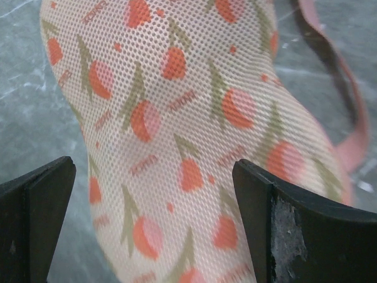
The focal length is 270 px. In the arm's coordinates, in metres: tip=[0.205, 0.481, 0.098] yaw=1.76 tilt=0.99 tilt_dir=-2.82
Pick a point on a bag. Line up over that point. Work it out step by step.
Bag: pixel (187, 101)
Going straight down, the gripper lands at: (168, 164)
Gap right in the picture ~ 0.015 m
Gap up in the picture ~ 0.044 m
Picture right, in the arm's axes = (cos(yaw), sin(yaw)) = (cos(1.76), sin(1.76)) = (-0.188, 0.982)
Picture up, in the arm's axes = (-sin(yaw), cos(yaw)) = (-0.982, -0.188)
Move = gap right * picture right + gap up * picture up = 0.015 * (-0.188, 0.982) + 0.044 * (-0.982, -0.188) = (-0.046, 0.006) m
Target = tip + move = (0.205, 0.481) + (-0.046, 0.006) = (0.159, 0.487) m
Length of the move = sqrt((-0.046)**2 + 0.006**2) = 0.046 m
Lined up before moving (within 0.02 m)? 0.046 >= 0.02, so no
